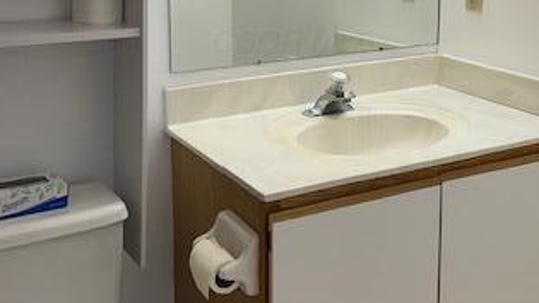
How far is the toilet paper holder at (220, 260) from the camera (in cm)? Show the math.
Opposite edges: (223, 211), (223, 295)
Physical size: about 18.0 cm
Apparent size = 295 - 211 = 84 px
Focal length: about 770 px
Depth = focal length * physical size / apparent size = 770 * 18.0 / 84 = 165.0 cm
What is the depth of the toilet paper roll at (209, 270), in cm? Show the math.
Opposite edges: (207, 234), (207, 298)
Physical size: about 14.1 cm
Apparent size = 298 - 234 = 64 px
Depth = focal length * physical size / apparent size = 770 * 14.1 / 64 = 169.6 cm
